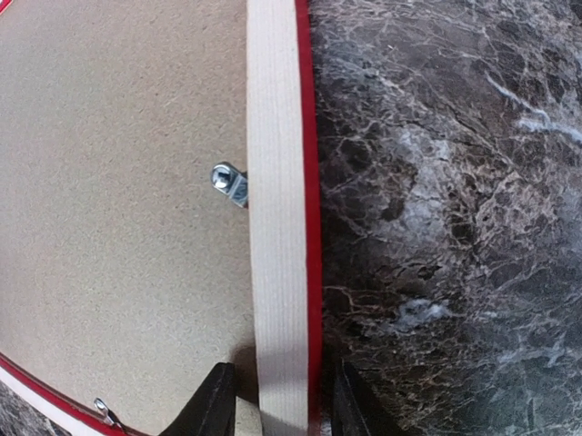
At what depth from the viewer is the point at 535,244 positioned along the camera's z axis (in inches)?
3.01

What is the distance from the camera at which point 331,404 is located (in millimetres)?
95

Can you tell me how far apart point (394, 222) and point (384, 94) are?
0.040 meters

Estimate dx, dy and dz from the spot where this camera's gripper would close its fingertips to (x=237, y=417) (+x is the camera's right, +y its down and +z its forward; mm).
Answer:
(-18, 24, 8)

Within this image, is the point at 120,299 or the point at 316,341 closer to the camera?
the point at 316,341

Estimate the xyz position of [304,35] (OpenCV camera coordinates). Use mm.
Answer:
(7, -60, 90)

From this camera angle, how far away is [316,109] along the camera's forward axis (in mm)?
96

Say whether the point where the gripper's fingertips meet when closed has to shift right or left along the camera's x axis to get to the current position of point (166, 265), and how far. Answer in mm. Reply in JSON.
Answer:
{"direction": "left", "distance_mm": 42}

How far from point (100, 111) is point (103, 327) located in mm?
96

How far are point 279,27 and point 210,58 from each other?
0.030 metres

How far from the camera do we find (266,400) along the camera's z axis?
87 mm

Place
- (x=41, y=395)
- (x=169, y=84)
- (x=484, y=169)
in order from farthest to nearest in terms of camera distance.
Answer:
(x=41, y=395)
(x=169, y=84)
(x=484, y=169)

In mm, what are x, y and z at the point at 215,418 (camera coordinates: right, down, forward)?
(-17, 51, 67)

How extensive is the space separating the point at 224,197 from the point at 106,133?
0.210 ft

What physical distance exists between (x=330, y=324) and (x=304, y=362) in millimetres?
17

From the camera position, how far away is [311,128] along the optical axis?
0.297 ft

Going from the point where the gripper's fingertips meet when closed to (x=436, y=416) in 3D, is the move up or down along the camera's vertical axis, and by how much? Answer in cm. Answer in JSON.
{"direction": "down", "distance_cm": 1.8}

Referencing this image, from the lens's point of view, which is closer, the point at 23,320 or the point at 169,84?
the point at 169,84

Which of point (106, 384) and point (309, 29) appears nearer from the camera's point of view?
point (309, 29)

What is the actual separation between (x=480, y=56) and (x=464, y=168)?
40mm

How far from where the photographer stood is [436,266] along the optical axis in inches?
3.41

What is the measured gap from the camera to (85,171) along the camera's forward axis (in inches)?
4.65

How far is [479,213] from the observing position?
8.2 centimetres

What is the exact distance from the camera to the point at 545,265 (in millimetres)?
75

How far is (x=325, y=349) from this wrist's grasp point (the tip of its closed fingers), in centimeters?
1.6

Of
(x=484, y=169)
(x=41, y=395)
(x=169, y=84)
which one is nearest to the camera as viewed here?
(x=484, y=169)

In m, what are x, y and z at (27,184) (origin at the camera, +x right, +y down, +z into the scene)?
(-0.141, -0.019, 0.132)
